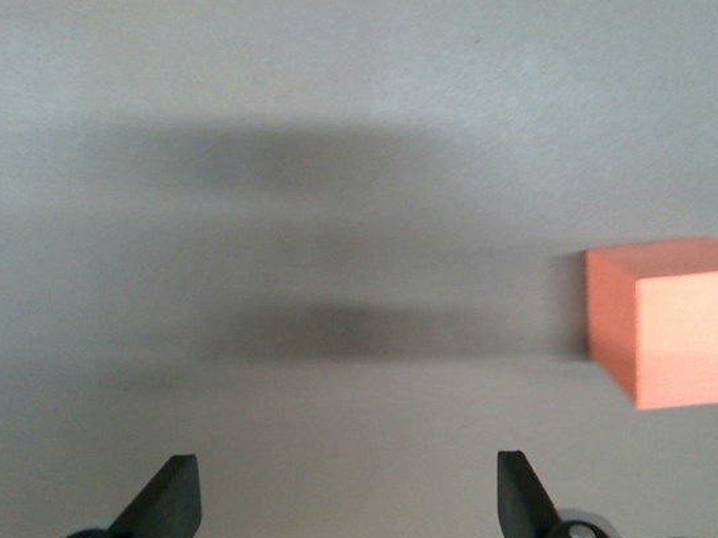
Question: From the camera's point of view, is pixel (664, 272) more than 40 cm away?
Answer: No.

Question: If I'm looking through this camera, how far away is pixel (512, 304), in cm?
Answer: 26.4 cm, roughly.

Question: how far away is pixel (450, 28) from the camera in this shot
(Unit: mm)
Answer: I'd say 234 mm.

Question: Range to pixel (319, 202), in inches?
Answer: I'd say 10.2 in.

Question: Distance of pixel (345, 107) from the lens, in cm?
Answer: The depth is 24.7 cm.

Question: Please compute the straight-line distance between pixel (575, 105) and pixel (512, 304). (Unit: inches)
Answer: They're about 4.1 in apart.

